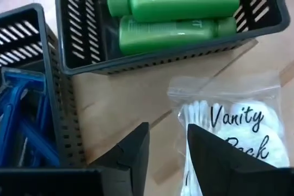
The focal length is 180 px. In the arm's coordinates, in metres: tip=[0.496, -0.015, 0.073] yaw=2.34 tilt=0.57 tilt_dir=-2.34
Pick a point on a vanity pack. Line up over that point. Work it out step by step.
Vanity pack: pixel (233, 133)
Spot straight below the gripper: (165, 133)
Gap right in the picture ≈ 0.050 m
Gap up in the picture ≈ -0.002 m
Picture right, in the arm's axes = (cos(yaw), sin(yaw)) = (cos(2.34), sin(2.34)) = (-0.696, 0.718)
Picture up, in the arm's axes = (-sin(yaw), cos(yaw)) = (-0.718, -0.696)
Move = gap right * picture right + gap up * picture up = 0.050 * (-0.696, 0.718) + (-0.002) * (-0.718, -0.696) = (-0.033, 0.037) m
New position = tip + move = (0.496, -0.015) + (-0.033, 0.037) = (0.463, 0.022) m
Length of the move = sqrt((-0.033)^2 + 0.037^2) = 0.050 m
Lined up before the move (within 0.02 m)? 0.050 >= 0.02, so no
